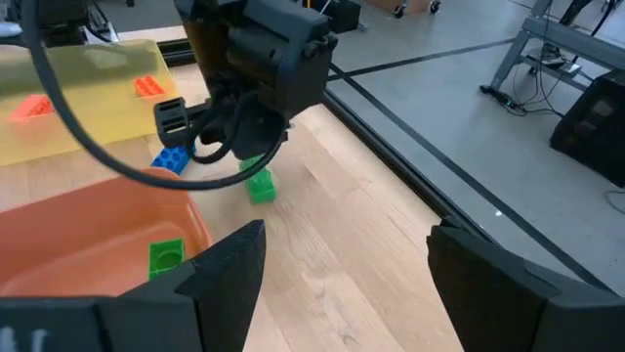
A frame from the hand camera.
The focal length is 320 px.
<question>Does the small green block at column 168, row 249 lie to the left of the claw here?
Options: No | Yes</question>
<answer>Yes</answer>
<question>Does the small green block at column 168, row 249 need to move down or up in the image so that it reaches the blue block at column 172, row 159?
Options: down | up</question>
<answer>up</answer>
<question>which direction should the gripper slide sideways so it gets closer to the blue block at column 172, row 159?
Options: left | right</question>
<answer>left</answer>
